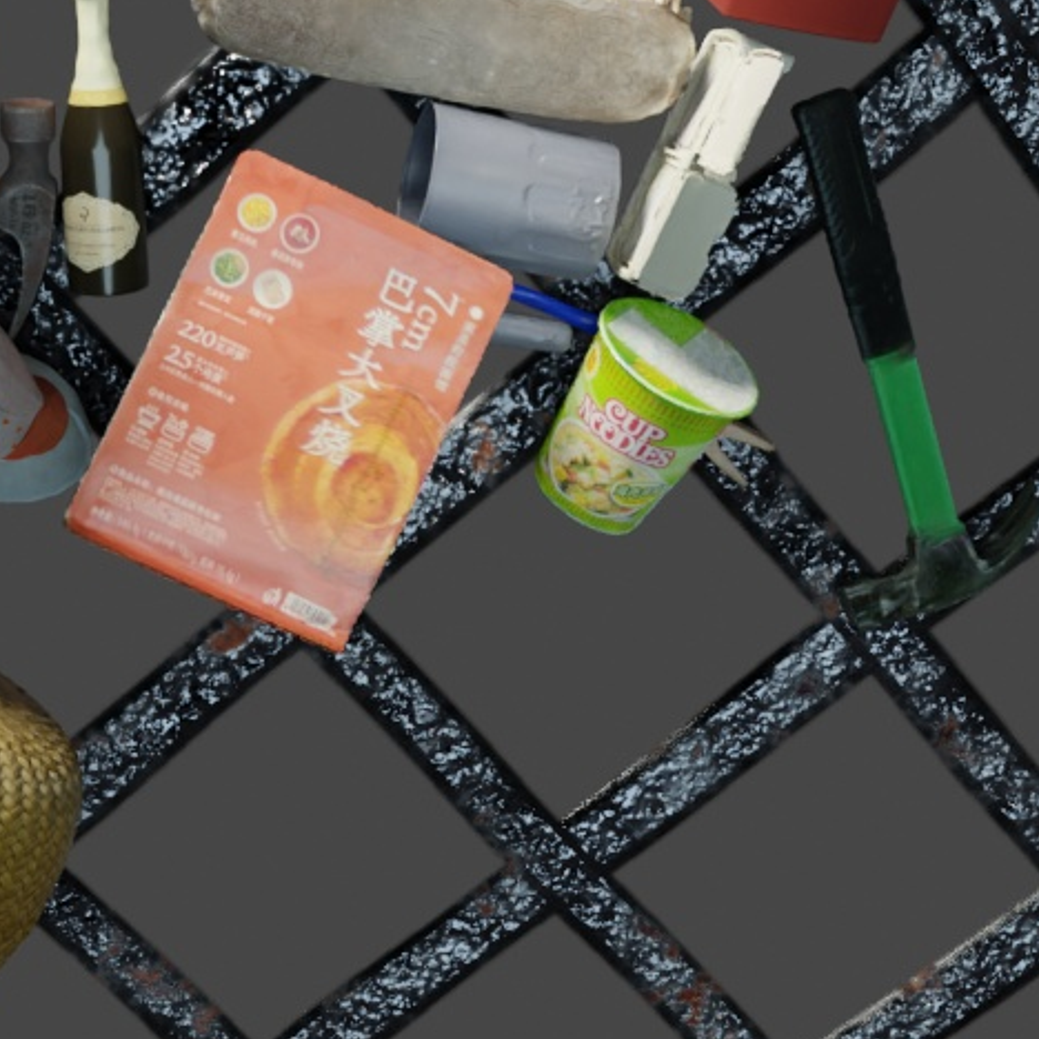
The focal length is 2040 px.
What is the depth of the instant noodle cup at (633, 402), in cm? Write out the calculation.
Edge pixels: (710, 328), (544, 493)
Physical span ≈ 13.2 cm
Span in pixels = sqrt((710 - 544)^2 + (493 - 328)^2) = 234 px
Depth = focal length * physical span / span in pixels = 2040 * 13.2 / 234 = 115.1 cm
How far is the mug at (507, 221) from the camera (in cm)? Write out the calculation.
Edge pixels: (543, 127), (497, 342)
Physical span ≈ 12.0 cm
Span in pixels = sqrt((543 - 497)^2 + (342 - 127)^2) = 220 px
Depth = focal length * physical span / span in pixels = 2040 * 12.0 / 220 = 111.3 cm
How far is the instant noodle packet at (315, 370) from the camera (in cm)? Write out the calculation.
Edge pixels: (381, 208), (197, 592)
Physical span ≈ 22.5 cm
Span in pixels = sqrt((381 - 197)^2 + (592 - 208)^2) = 426 px
Depth = focal length * physical span / span in pixels = 2040 * 22.5 / 426 = 107.7 cm
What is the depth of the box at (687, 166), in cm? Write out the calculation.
Edge pixels: (757, 42), (641, 290)
Physical span ≈ 14.3 cm
Span in pixels = sqrt((757 - 641)^2 + (290 - 42)^2) = 274 px
Depth = focal length * physical span / span in pixels = 2040 * 14.3 / 274 = 106.5 cm
